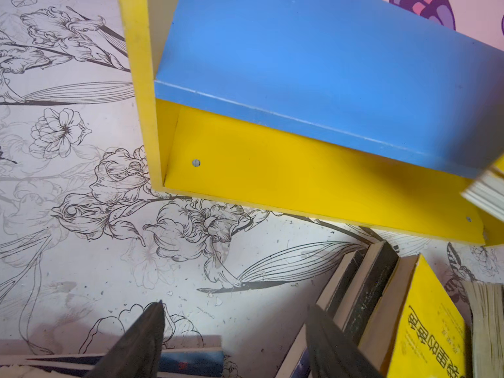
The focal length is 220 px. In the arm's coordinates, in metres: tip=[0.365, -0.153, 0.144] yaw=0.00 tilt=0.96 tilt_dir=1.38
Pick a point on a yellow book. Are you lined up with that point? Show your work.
Yellow book: pixel (430, 348)
Spot straight below the gripper: (194, 314)
Offset right in the picture ≈ 0.195 m
Offset up in the picture ≈ -0.026 m
Picture right, in the arm's axes = (cos(yaw), sin(yaw)) = (cos(0.00), sin(0.00)) = (1.000, 0.000)
Picture up, in the arm's axes = (-sin(yaw), cos(yaw)) = (0.000, 1.000)
Move = offset right × picture right + offset up × picture up = 0.195 × (1.000, 0.000) + (-0.026) × (0.000, 1.000) = (0.195, -0.026) m
Goal = tip + move = (0.365, -0.153) + (0.195, -0.026) = (0.560, -0.179) m
Length of the move = √(0.195² + (-0.026)²) = 0.197 m
Lined up (within 0.02 m)? 0.197 ≥ 0.02, so no
